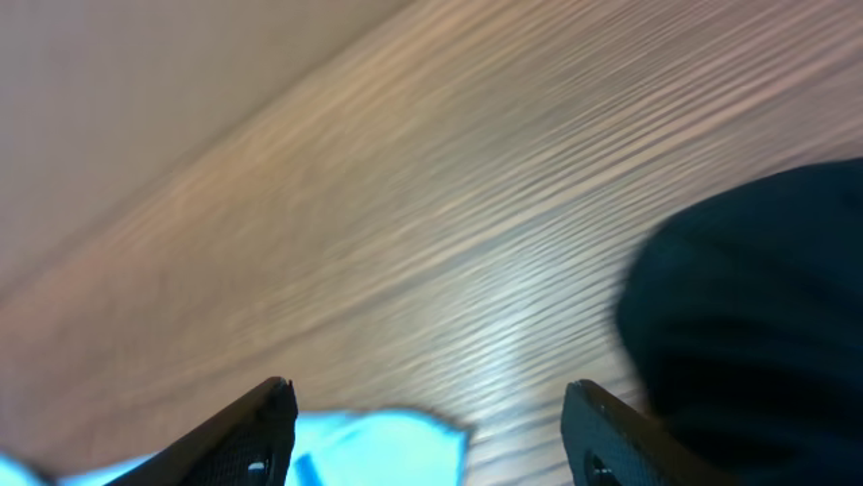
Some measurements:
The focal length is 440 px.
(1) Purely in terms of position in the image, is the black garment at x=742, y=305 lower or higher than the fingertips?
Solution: higher
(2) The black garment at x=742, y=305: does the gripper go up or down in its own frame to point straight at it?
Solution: down
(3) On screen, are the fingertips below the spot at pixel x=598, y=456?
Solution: no
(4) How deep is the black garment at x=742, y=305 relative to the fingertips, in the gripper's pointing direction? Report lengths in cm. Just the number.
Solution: 9.0
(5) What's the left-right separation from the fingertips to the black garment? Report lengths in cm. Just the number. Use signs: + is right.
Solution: 13.7
